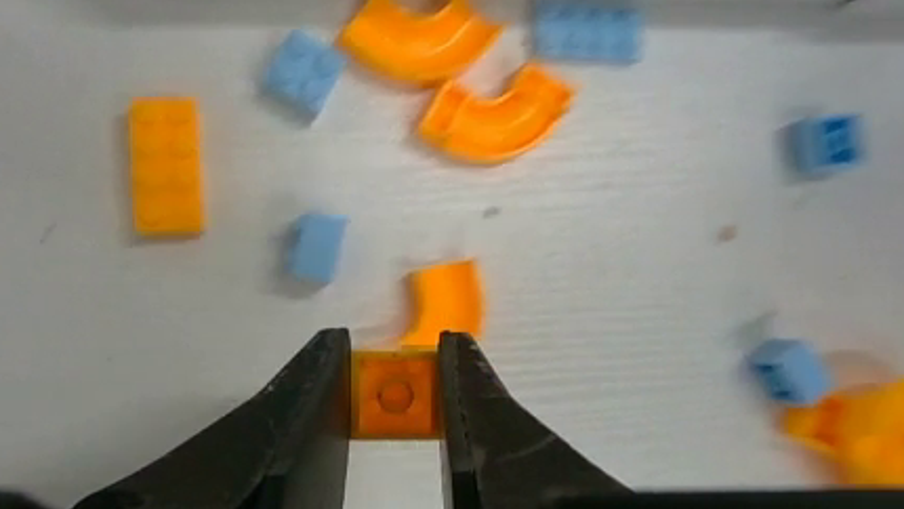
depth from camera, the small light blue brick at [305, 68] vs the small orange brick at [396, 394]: farther
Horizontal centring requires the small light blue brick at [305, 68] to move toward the right.
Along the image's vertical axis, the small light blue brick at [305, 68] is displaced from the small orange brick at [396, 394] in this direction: up.
